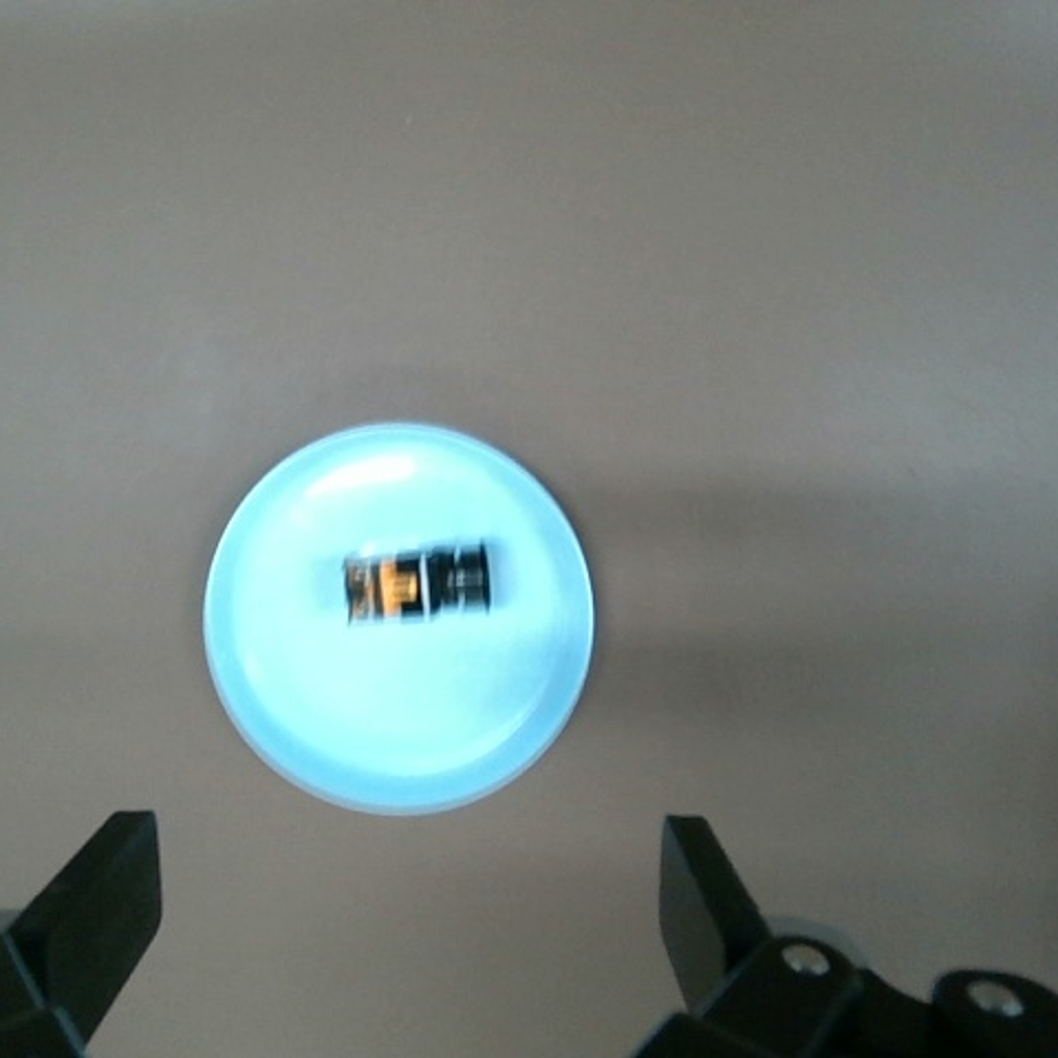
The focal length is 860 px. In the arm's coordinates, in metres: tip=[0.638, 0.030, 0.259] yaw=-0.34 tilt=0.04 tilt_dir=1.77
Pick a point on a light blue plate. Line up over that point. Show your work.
Light blue plate: pixel (419, 715)
Going straight down, the gripper lands at: (454, 637)
Gap right in the picture ≈ -0.017 m
Gap up in the picture ≈ -0.039 m
Picture right, in the arm's axes = (cos(yaw), sin(yaw)) = (cos(-0.34), sin(-0.34)) = (0.943, -0.333)
Picture up, in the arm's axes = (-sin(yaw), cos(yaw)) = (0.333, 0.943)
Move = gap right × picture right + gap up × picture up = -0.017 × (0.943, -0.333) + (-0.039) × (0.333, 0.943) = (-0.029, -0.031) m
New position = tip + move = (0.638, 0.030) + (-0.029, -0.031) = (0.609, -0.001) m
Length of the move = √((-0.029)² + (-0.031)²) = 0.042 m
Lined up before the move (within 0.02 m)? 0.042 ≥ 0.02, so no
